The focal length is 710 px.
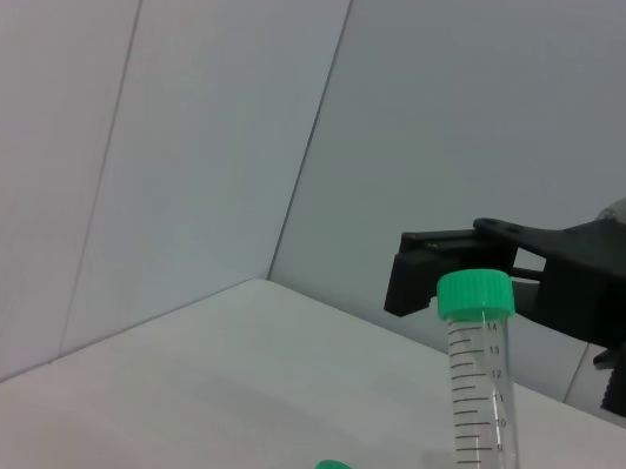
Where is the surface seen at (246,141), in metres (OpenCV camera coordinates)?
(-0.065, -0.092, 0.710)

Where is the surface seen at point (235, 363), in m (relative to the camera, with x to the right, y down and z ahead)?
(-0.069, 0.116, 0.642)

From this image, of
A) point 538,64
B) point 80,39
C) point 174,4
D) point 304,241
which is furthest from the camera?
point 304,241

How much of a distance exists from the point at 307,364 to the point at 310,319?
0.130m

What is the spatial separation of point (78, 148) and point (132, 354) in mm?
196

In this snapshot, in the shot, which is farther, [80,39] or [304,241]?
[304,241]

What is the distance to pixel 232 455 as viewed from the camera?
0.502m

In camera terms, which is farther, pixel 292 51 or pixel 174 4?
pixel 292 51

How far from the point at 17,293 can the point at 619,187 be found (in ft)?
1.969

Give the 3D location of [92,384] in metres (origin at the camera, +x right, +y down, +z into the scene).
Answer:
(-0.162, 0.111, 0.530)

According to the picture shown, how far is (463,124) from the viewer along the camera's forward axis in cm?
80.9

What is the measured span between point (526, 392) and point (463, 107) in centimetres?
33.1

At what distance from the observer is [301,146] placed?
0.853 metres

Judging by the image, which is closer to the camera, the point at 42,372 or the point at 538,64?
the point at 42,372

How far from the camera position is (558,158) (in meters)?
0.781

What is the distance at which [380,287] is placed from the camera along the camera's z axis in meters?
0.870

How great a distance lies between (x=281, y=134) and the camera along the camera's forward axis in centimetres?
78.3

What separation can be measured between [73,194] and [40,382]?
137 mm

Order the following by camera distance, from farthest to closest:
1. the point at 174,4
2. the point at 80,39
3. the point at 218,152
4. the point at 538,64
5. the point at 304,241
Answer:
the point at 304,241, the point at 538,64, the point at 218,152, the point at 174,4, the point at 80,39

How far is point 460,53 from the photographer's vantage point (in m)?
0.799

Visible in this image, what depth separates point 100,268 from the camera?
1.833ft

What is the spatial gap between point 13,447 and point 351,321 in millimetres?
483

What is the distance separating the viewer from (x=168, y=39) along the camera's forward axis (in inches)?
20.83
